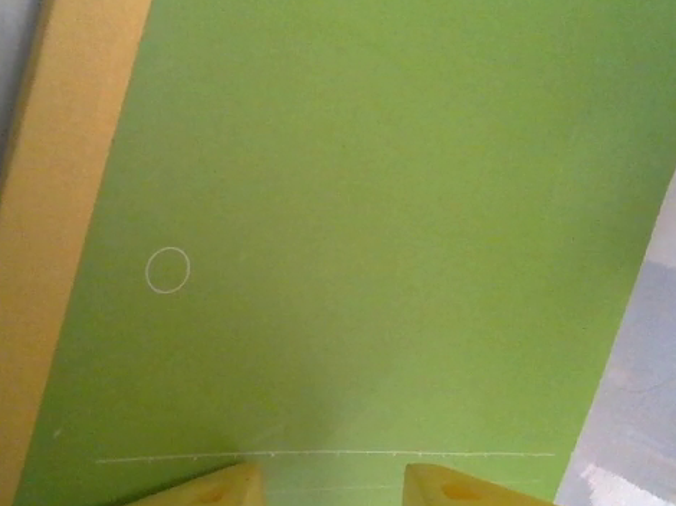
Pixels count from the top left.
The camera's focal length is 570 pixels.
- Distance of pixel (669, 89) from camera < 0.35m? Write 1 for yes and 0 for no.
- 1
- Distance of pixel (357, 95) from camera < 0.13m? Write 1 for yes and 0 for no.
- 1
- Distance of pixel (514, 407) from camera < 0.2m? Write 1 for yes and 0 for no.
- 1
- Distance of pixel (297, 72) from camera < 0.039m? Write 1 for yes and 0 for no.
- 0
